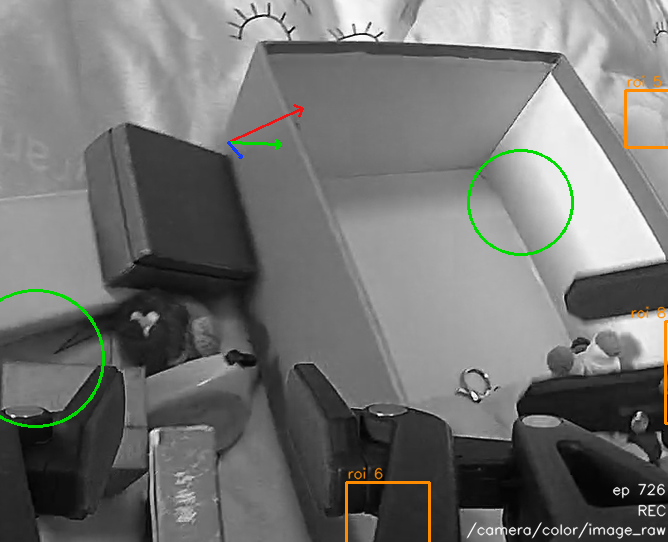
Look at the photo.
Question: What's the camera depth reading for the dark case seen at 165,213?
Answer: 31.6 centimetres

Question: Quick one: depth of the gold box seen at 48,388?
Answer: 25.2 centimetres

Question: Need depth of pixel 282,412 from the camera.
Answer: 34.3 centimetres

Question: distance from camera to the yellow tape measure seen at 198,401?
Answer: 31.0 centimetres

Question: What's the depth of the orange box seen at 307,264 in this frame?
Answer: 30.8 centimetres

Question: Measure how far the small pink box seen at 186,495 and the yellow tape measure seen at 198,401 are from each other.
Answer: 7.3 centimetres

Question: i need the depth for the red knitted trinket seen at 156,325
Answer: 31.5 centimetres

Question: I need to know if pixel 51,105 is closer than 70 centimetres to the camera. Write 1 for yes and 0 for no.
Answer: 1

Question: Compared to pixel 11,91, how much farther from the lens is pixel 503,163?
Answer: 16.3 centimetres

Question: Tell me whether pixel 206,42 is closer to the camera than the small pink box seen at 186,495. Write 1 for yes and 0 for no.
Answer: 0

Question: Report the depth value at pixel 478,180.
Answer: 50.4 centimetres

